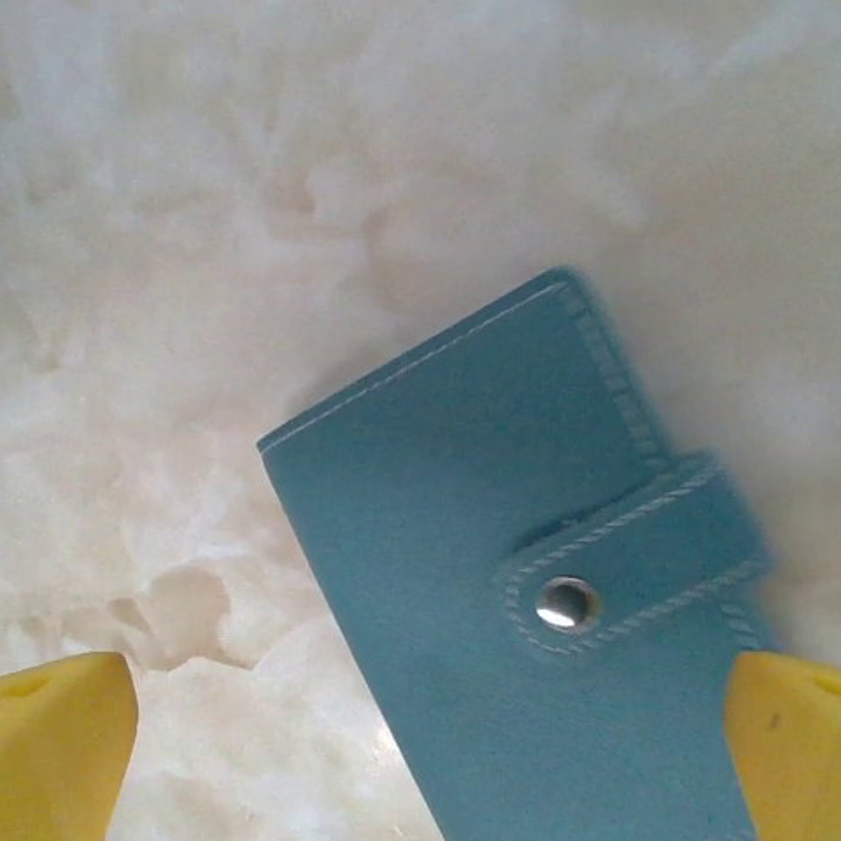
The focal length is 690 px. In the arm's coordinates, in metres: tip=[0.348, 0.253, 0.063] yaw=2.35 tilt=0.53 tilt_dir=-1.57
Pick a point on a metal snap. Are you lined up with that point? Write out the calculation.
Metal snap: pixel (566, 603)
Where the gripper would land: (503, 607)
Gap right in the image ≈ 0.012 m
Gap up in the image ≈ 0.002 m
Image right, in the arm's axes = (cos(yaw), sin(yaw)) = (cos(2.35), sin(2.35)) = (-0.703, 0.711)
Image up, in the arm's axes = (-sin(yaw), cos(yaw)) = (-0.711, -0.703)
Move = gap right × image right + gap up × image up = 0.012 × (-0.703, 0.711) + 0.002 × (-0.711, -0.703) = (-0.010, 0.007) m
Target = tip + move = (0.348, 0.253) + (-0.010, 0.007) = (0.338, 0.260) m
Length of the move = √((-0.010)² + 0.007²) = 0.012 m
Lined up (within 0.02 m)? 0.012 < 0.02, so yes
